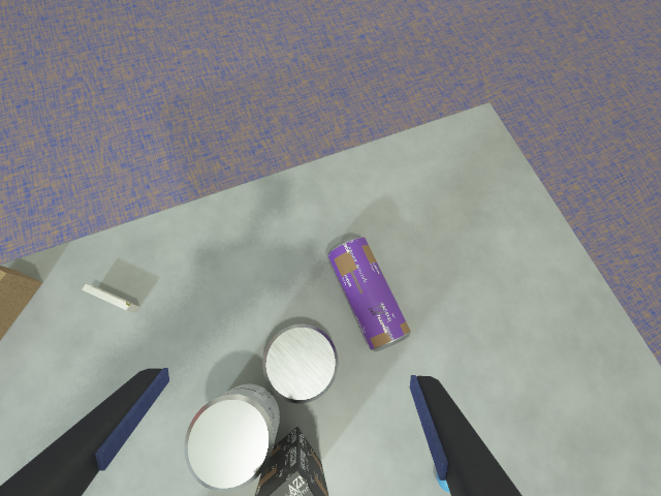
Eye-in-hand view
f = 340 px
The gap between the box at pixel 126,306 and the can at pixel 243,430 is 14.7 cm.
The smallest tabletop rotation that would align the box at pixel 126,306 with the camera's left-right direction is 23 deg.
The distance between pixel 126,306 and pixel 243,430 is 20.8 cm.
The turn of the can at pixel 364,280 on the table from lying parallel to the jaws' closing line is 64 deg.
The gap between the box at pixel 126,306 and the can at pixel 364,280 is 23.7 cm.
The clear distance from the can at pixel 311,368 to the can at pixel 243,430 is 0.6 cm.
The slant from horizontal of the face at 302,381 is 0 deg.
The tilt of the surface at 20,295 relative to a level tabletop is 90 deg.
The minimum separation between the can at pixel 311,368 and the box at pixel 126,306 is 16.5 cm.
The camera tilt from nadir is 18 deg.
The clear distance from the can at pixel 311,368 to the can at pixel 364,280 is 3.7 cm.
